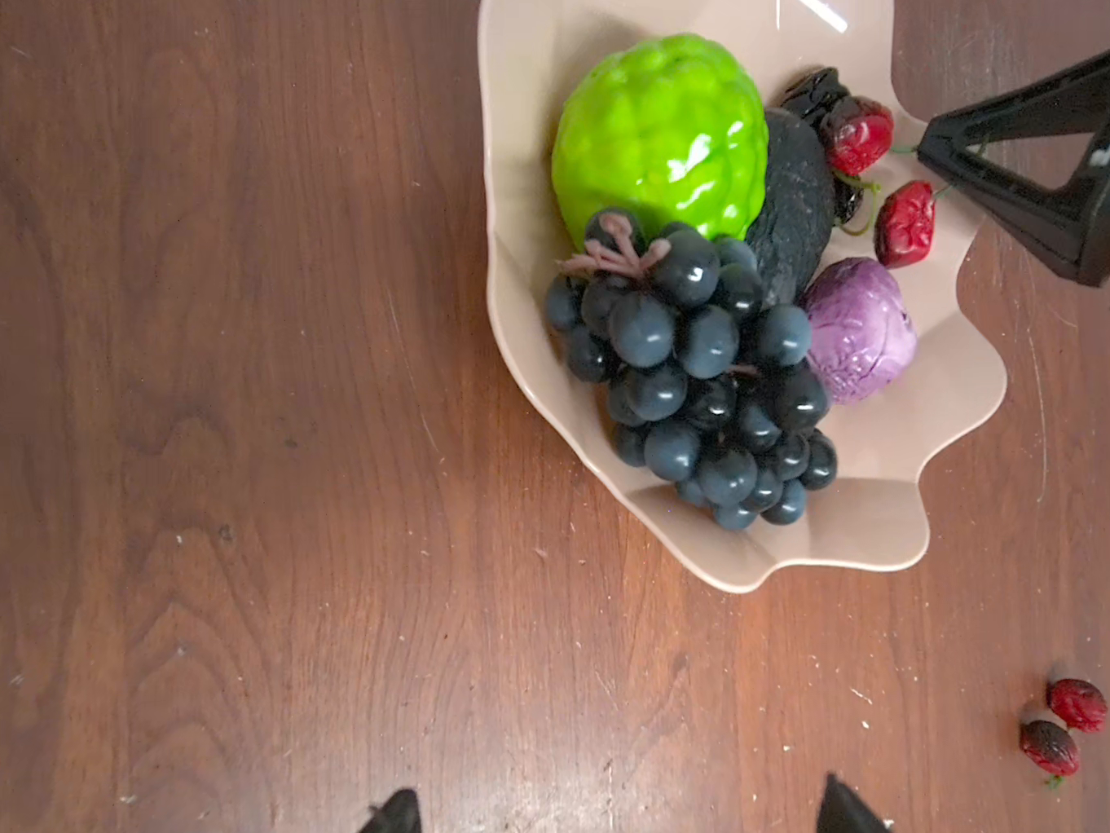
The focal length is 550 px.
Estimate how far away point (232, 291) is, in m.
0.184
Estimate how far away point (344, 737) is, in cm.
19.3
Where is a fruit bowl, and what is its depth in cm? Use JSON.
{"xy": [547, 33], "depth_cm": 18.4}
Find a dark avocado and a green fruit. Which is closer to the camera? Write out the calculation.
Dark avocado: pixel (791, 229), depth ~ 22.3 cm
Green fruit: pixel (661, 138), depth ~ 16.9 cm
Comparison: 16.9 < 22.3
Closer: green fruit
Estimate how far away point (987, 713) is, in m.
0.351
